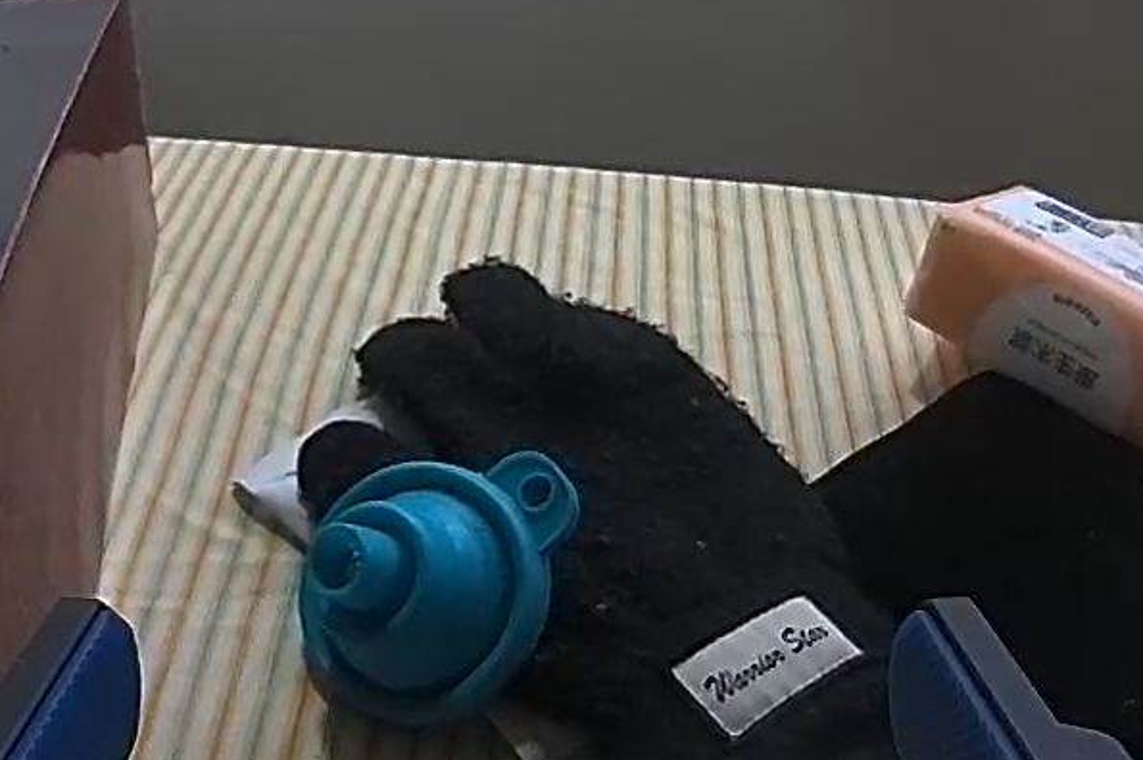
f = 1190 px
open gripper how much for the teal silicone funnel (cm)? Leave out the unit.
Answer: 5.5
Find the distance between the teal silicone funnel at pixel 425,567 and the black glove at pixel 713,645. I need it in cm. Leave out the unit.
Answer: 6.9
